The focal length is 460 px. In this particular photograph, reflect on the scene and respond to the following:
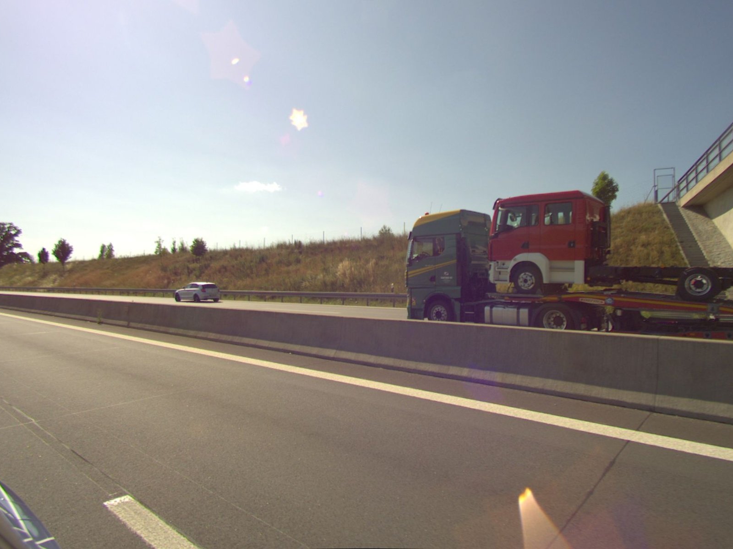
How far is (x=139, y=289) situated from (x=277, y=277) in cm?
2296

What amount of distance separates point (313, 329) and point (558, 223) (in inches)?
286

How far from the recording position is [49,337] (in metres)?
12.1

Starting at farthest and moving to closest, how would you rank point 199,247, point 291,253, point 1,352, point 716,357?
point 199,247
point 291,253
point 1,352
point 716,357

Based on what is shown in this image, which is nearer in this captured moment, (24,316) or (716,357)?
(716,357)

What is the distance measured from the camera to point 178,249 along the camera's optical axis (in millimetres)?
68612

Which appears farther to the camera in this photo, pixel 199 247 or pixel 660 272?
pixel 199 247

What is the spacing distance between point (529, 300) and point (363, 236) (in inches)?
1197

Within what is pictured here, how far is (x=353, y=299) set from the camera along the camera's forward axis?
3276 centimetres

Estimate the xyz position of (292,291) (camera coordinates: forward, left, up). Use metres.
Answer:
(37.59, 6.06, -1.33)

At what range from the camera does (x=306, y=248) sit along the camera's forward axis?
149 feet

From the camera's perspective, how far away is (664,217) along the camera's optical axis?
10482mm

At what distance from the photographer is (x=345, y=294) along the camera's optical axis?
1105 inches

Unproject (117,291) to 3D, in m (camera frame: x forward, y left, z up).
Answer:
(50.58, 27.39, -1.82)

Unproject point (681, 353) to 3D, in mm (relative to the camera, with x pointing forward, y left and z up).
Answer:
(4909, -3408, -836)

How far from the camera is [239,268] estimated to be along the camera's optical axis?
4724 cm

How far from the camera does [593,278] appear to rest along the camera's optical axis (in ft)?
41.0

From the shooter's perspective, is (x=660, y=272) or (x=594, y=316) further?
(x=594, y=316)

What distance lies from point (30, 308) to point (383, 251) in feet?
78.2

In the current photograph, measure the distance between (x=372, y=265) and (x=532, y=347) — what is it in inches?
1150

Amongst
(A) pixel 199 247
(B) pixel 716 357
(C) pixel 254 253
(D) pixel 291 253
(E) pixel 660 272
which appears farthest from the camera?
(A) pixel 199 247

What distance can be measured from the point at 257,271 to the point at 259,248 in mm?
8478

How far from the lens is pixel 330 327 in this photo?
8.54 m
